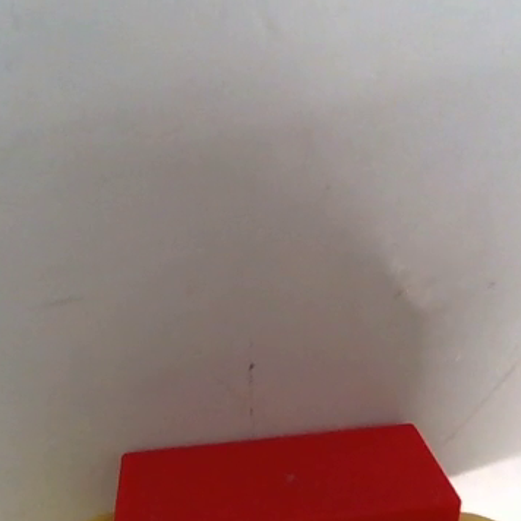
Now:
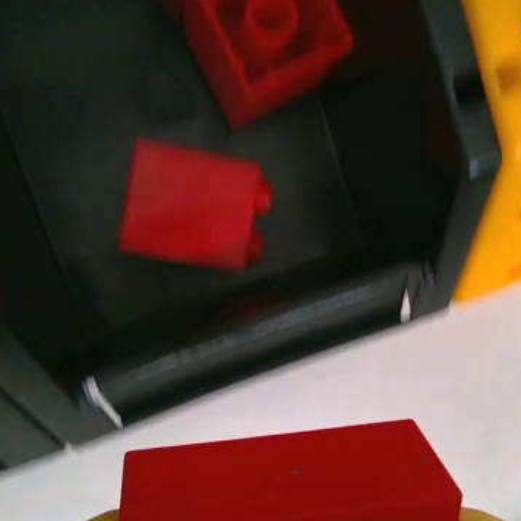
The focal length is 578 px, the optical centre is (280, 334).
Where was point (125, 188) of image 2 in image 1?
out of view
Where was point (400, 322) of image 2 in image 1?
out of view
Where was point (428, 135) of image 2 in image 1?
out of view
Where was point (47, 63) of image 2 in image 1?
out of view
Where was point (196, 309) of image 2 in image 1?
out of view
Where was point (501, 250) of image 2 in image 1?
out of view
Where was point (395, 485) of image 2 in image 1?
on the gripper
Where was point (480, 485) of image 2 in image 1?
out of view
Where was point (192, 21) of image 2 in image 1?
out of view
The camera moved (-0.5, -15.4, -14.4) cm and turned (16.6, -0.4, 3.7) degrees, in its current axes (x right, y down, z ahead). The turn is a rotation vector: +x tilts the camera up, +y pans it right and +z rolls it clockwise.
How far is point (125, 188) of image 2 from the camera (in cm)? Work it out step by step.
In image 1: out of view, so can't triangulate
Estimated depth ≈ 18.4 cm
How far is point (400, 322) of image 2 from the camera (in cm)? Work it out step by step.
In image 1: out of view, so can't triangulate
Estimated depth ≈ 17.5 cm
